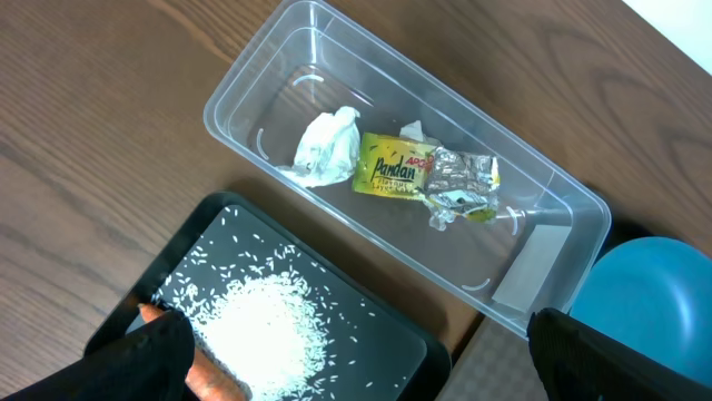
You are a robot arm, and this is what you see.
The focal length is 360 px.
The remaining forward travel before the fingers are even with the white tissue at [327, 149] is 24.2 centimeters.
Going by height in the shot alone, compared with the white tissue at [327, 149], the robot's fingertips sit lower.
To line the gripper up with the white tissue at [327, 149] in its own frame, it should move 2.8 centimeters left and 3.0 centimeters down.
